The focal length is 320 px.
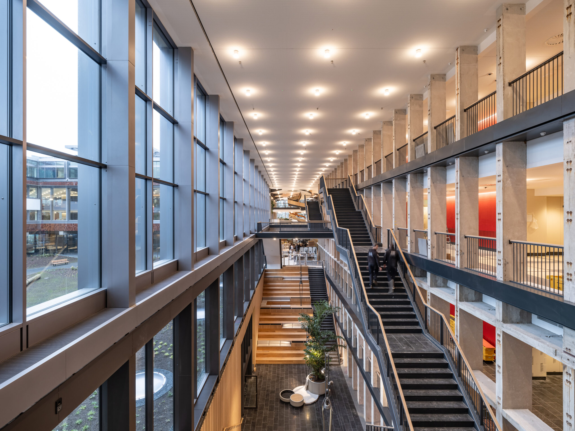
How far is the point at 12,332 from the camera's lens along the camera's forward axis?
307 cm

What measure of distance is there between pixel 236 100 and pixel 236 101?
0.07m

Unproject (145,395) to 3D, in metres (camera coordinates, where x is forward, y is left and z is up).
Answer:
(6.18, 2.75, -3.49)

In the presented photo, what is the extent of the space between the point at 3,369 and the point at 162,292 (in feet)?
10.1

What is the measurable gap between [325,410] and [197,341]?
10.1m

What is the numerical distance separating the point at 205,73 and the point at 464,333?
41.7 feet

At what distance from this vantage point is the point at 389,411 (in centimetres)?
1020

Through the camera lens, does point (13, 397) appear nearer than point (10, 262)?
Yes

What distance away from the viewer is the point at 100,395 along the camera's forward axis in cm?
466

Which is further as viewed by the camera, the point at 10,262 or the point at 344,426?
the point at 344,426

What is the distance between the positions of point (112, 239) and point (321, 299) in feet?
86.1

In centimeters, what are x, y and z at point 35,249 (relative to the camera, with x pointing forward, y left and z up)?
(352, 277, -37)

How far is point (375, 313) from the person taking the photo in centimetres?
1060

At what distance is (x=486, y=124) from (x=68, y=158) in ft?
57.3

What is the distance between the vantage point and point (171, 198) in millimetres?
8078

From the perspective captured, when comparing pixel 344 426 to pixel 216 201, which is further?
pixel 344 426

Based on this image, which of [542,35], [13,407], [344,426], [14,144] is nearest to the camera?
[13,407]

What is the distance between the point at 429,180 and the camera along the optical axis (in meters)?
12.9

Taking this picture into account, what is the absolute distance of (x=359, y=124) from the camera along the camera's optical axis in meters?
19.5

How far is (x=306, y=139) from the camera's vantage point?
74.0 feet

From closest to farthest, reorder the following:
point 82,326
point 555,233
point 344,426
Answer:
point 82,326 → point 344,426 → point 555,233

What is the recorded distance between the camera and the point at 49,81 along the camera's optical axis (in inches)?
149

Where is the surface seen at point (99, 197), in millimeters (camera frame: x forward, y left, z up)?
(4926, 2905, 275)
